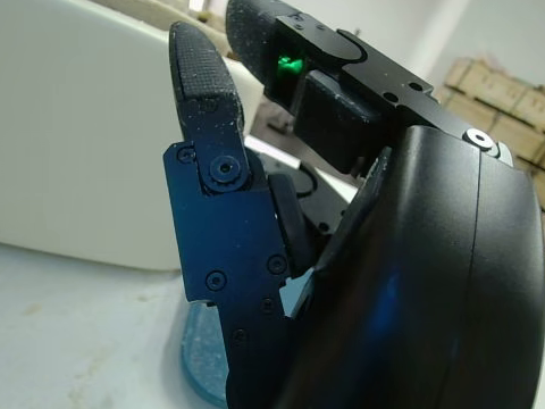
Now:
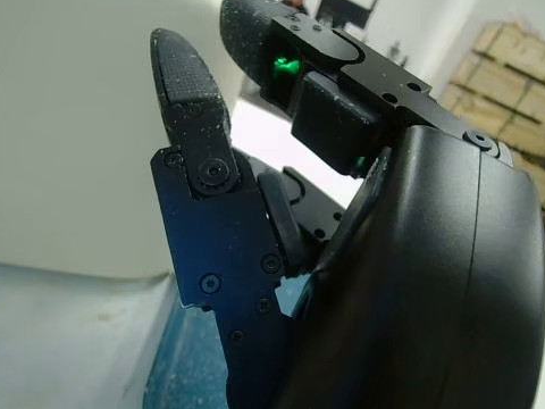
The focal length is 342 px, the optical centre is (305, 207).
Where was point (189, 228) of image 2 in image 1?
on the gripper
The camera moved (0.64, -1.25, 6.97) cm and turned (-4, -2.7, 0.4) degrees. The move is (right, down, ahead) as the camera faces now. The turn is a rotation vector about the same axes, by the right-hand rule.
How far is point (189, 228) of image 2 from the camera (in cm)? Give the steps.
Same point in image 1: it moves with the camera, so can't triangulate
Estimated depth ~ 7.4 cm
